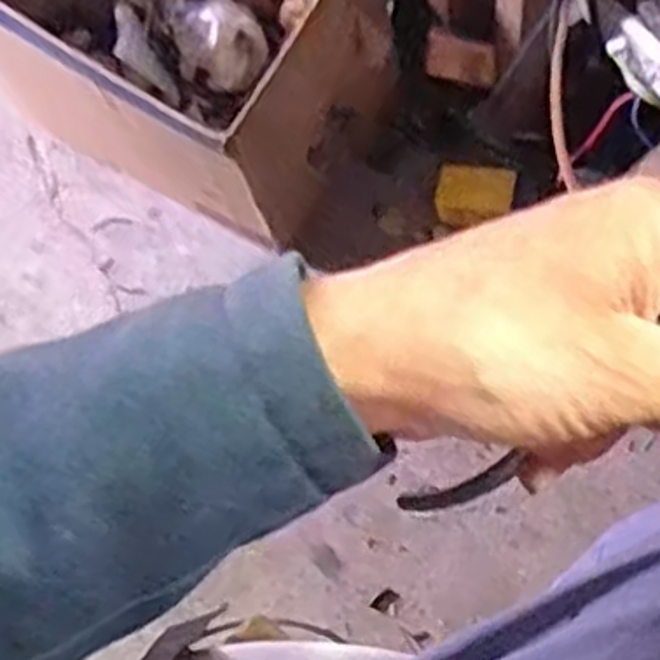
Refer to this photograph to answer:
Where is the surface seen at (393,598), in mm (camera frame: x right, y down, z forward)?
(62, 263, 1003)

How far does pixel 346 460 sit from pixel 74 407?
0.071 m

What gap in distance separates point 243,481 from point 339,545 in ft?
2.512

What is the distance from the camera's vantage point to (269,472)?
0.279 metres

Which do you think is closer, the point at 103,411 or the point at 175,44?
the point at 103,411

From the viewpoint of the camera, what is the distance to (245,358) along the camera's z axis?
0.265 metres

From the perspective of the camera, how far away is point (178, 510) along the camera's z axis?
0.921 ft

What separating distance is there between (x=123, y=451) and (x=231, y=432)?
0.027 meters

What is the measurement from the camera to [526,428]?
266mm

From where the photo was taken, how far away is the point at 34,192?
3.904 ft

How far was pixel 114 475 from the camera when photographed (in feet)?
0.890

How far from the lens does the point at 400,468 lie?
1037 millimetres

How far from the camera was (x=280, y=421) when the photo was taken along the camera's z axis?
0.267 m

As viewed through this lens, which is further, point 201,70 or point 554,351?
point 201,70

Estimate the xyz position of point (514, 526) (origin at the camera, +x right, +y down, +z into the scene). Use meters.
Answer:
(0.179, 0.191, 0.990)

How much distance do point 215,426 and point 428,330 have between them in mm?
59

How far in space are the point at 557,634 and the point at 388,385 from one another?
0.276 m

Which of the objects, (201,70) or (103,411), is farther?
(201,70)

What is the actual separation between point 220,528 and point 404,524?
0.743 meters

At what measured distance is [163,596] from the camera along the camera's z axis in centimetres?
30.4

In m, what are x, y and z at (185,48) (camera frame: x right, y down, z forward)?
(-0.134, -0.266, 1.060)
